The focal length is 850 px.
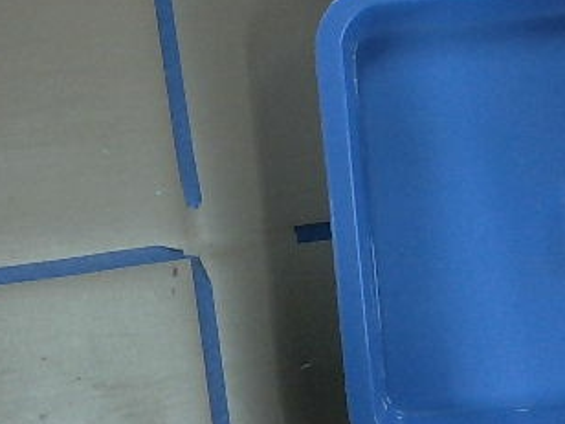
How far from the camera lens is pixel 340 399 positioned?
0.496 meters

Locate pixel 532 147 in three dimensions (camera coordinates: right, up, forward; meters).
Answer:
(0.140, 0.037, 0.490)

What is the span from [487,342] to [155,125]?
0.224m

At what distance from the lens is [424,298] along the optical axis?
1.617 ft

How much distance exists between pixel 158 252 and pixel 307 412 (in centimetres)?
12.4

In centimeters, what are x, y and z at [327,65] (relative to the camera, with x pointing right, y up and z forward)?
(2.4, 7.8, 45.1)

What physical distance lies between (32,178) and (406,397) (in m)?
0.246

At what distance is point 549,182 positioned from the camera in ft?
1.612

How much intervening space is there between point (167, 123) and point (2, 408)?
189 millimetres

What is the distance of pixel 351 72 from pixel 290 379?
0.177 metres

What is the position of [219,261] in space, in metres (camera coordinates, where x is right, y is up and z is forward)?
(-0.036, -0.028, 0.489)

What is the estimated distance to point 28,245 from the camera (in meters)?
0.483

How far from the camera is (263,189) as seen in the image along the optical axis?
48.7 cm

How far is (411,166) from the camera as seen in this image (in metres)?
0.487

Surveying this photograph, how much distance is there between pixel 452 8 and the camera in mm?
466

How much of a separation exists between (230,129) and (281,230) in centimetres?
6.5

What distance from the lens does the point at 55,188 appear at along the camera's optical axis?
18.96 inches

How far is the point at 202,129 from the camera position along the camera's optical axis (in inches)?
19.01
